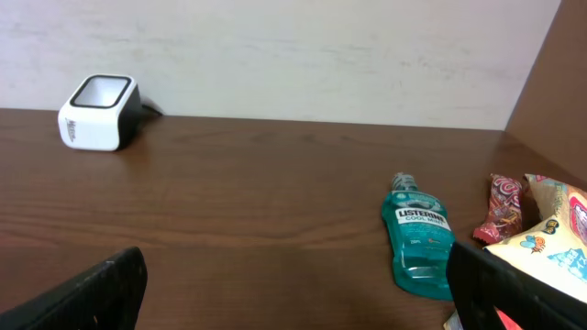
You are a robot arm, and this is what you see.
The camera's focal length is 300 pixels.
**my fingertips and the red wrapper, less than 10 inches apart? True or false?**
False

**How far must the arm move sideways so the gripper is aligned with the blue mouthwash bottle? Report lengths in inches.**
Estimate: 5.1 inches right.

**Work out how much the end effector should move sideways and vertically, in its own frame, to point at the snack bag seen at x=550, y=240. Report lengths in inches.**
You'd move 9.4 inches right and 4.2 inches down.

